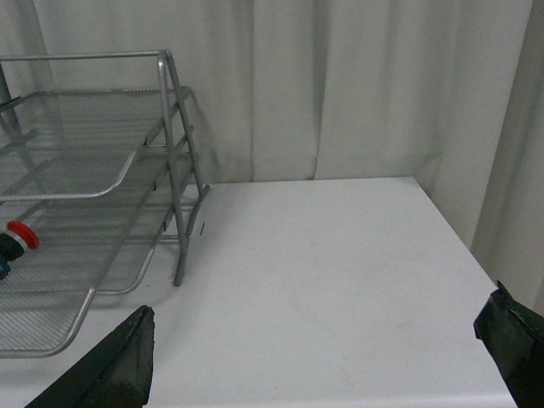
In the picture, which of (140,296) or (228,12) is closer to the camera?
(140,296)

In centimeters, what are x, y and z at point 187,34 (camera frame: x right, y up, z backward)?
(-12.6, 25.4, -60.8)

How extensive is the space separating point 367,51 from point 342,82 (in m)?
0.06

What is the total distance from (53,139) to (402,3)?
0.58 m

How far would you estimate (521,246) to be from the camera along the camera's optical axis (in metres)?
0.75

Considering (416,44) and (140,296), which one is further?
(416,44)

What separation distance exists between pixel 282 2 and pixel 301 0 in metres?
0.03

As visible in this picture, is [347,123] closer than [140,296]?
No

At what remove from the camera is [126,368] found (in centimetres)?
8.2

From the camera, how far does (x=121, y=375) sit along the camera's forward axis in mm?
80

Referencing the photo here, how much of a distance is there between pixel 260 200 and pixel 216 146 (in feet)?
0.41

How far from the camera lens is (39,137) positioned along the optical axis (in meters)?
0.64

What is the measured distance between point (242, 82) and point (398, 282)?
0.39 meters

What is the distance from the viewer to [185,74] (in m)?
0.64

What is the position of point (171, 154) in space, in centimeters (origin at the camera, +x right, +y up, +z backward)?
(-11.9, 5.8, -47.8)

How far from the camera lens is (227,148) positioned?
71.0 cm

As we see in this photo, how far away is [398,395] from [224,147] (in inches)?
19.12

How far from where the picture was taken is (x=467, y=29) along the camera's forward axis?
0.60 meters

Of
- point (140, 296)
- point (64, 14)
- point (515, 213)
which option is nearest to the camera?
point (140, 296)

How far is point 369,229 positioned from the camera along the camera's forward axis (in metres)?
0.61

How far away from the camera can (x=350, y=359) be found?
0.40 m

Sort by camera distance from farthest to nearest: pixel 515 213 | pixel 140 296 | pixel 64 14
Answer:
pixel 515 213 → pixel 64 14 → pixel 140 296

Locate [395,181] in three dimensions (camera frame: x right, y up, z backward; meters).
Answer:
(0.227, 0.041, -0.742)
